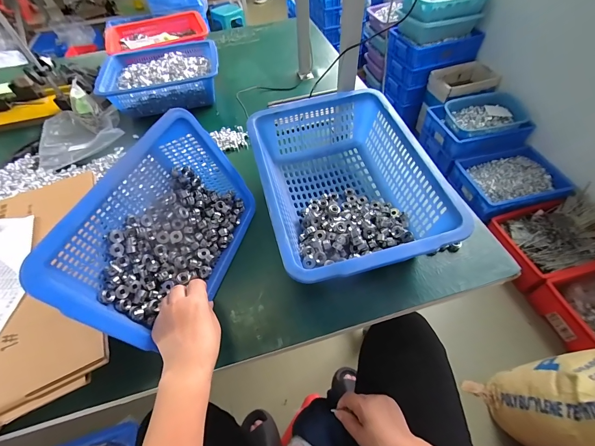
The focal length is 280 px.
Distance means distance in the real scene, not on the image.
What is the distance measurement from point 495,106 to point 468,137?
0.306 meters

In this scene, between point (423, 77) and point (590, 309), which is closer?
point (590, 309)

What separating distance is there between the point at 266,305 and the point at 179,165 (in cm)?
28.7

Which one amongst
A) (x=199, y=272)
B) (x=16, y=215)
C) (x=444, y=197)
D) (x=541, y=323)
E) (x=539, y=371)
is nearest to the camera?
(x=444, y=197)

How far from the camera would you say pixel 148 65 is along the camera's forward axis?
816 mm

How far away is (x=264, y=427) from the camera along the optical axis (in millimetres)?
790

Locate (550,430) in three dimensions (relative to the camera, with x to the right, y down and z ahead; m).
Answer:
(0.656, 0.538, 0.737)

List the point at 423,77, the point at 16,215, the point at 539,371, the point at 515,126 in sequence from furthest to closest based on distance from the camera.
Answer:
the point at 423,77 > the point at 515,126 > the point at 539,371 > the point at 16,215

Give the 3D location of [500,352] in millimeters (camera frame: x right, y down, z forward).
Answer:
(776, 497, 1086)

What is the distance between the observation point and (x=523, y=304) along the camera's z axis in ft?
3.620

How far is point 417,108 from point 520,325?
4.678ft

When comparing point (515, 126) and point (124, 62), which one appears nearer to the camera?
point (124, 62)

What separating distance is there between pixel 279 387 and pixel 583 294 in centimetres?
121.8

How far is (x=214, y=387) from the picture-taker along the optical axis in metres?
0.990

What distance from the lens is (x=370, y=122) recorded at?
0.588 metres

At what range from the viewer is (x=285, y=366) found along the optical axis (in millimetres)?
1046

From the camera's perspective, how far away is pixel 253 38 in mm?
1053

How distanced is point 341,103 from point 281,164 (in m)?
0.170

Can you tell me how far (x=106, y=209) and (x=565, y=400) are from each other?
1.107m

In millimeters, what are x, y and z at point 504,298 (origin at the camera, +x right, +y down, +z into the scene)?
(797, 290, 1091)

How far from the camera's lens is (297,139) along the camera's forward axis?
59.2 centimetres

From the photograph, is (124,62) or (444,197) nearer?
(444,197)

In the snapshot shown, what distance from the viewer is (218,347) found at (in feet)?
1.197
